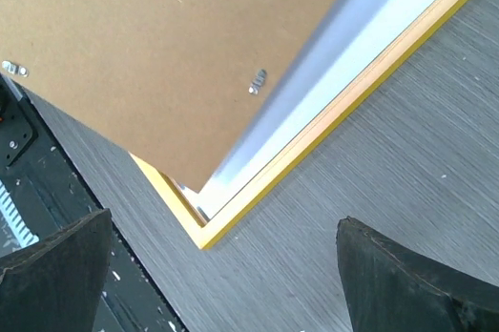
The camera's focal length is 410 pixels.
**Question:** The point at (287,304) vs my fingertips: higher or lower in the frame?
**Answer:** lower

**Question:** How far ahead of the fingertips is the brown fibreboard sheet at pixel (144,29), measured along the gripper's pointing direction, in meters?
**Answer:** 0.232 meters

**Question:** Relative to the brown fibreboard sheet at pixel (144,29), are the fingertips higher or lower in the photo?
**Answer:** lower

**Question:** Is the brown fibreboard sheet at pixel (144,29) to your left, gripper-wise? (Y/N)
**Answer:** Y

